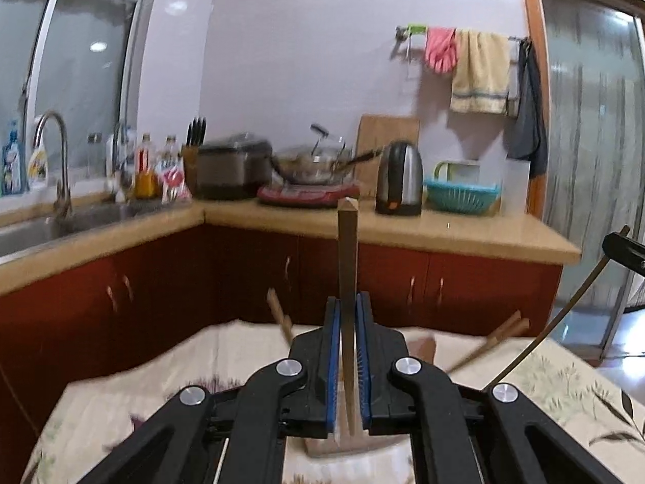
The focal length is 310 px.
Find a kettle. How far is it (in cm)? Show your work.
Pixel: (400, 186)
Edge pixels: (378, 176), (422, 178)
Size in the image = sqrt((422 - 378)**2 + (178 - 176)**2) = 44 px
True size ~ 13.9 cm
Depth = focal length * true size / size in the image = 310 * 13.9 / 44 = 97.9 cm
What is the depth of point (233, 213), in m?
0.935
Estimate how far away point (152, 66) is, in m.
1.169
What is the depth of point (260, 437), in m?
0.052
